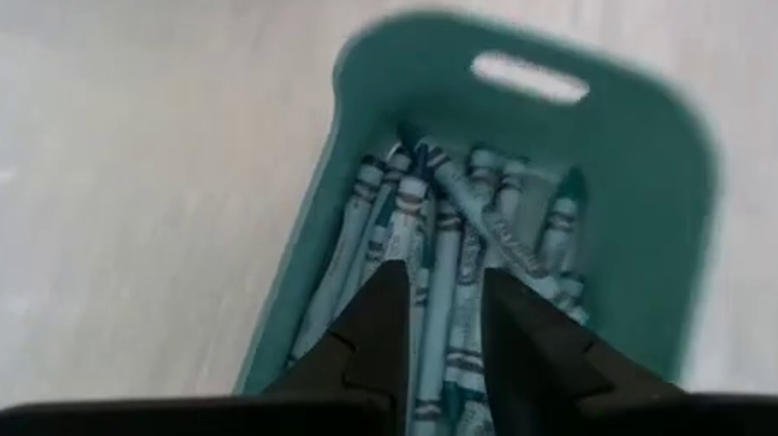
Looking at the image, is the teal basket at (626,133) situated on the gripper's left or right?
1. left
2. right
2. right
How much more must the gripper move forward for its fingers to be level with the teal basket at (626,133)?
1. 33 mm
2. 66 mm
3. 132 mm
2. 66 mm
